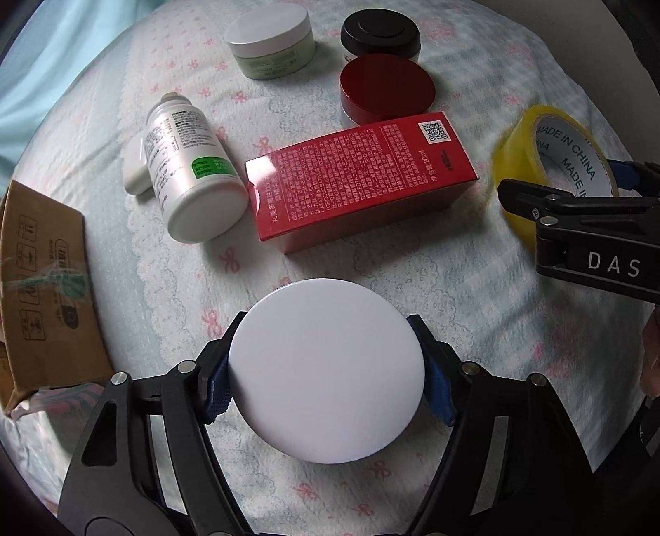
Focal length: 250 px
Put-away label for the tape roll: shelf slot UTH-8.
Question: Depth ordering question: the white lid at <270, 41> in front of the point at <357, 306> relative to the camera? True or false?
Answer: false

Question: How far does the camera sit from the red-lidded jar at <385, 88>? Report lengths in inches.
Answer: 4.1 inches

Question: what is distance of the point at <173, 288> to the camera
Report lengths in inches.
Answer: 4.9 inches

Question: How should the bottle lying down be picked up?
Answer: Grip gently around its sides

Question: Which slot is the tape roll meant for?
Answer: Shelf slot UTH-8

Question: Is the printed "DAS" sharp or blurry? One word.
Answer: Sharp

Question: Is the point at <218, 331> more in the foreground than the red box at <363, 181>? True or false?
Answer: false

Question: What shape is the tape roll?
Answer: It is a ring with a hollow centre.

